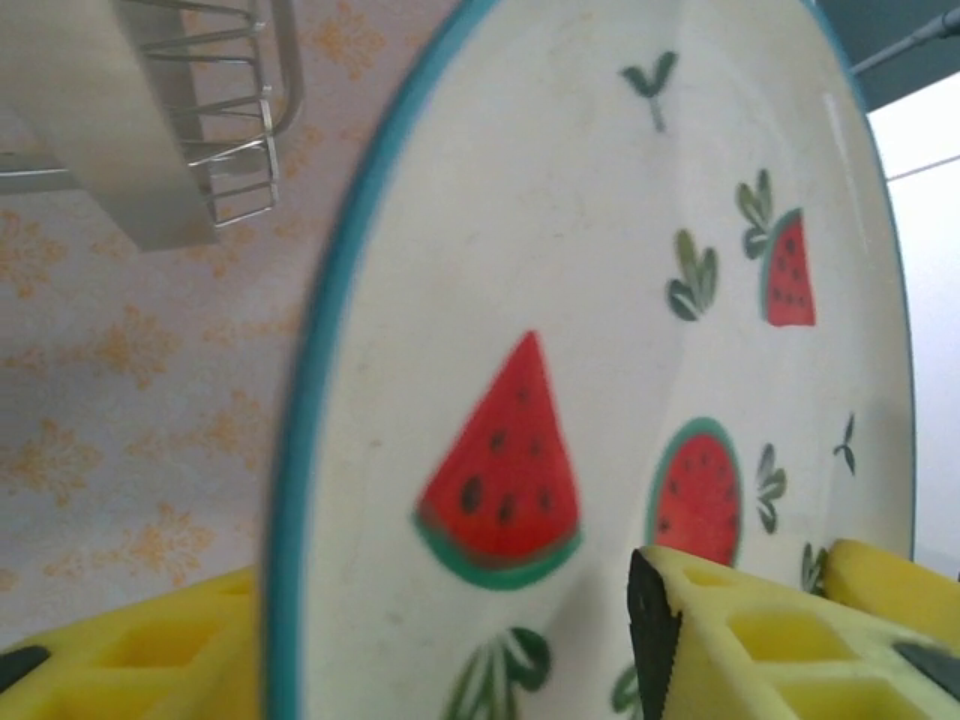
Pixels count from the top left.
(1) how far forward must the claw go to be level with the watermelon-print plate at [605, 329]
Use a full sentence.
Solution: Along where the gripper points, the separation between its tips and the watermelon-print plate is 1.9 centimetres.
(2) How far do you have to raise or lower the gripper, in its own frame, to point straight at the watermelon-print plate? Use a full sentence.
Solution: Measured in the wrist cam image, the watermelon-print plate's vertical distance from the end effector's aim line is 3.5 centimetres up.
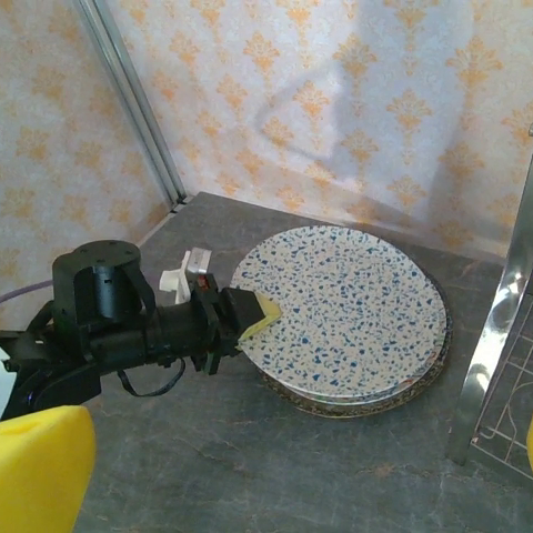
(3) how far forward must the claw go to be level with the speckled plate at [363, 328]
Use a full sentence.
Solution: Along where the gripper points, the separation between its tips and the speckled plate is 35.9 centimetres.
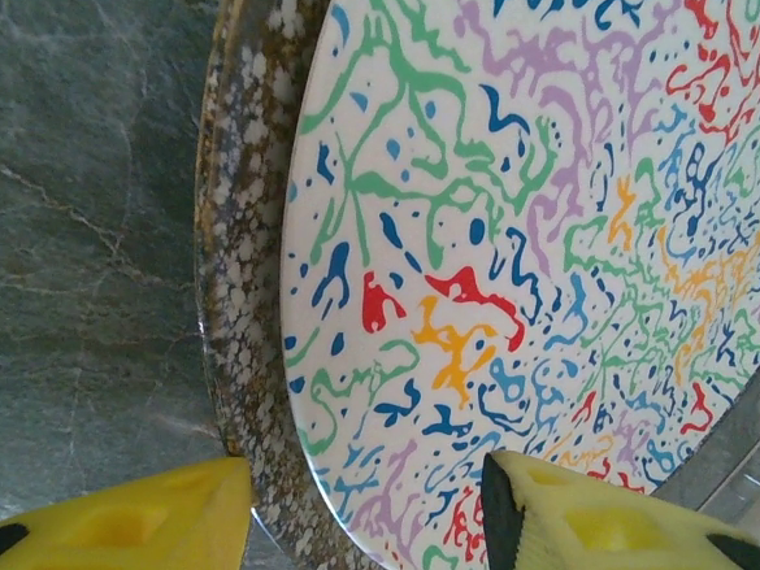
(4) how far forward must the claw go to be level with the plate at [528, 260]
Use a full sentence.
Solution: Along where the gripper points, the separation between its tips and the plate at [528, 260] is 4.8 centimetres.
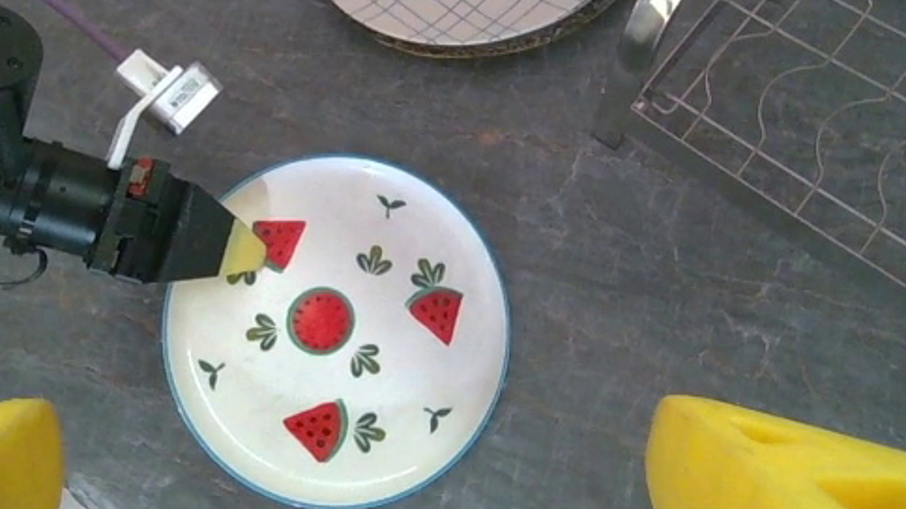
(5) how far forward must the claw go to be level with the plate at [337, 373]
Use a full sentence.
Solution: Along where the gripper points, the separation between its tips and the plate at [337, 373] is 28.7 centimetres.
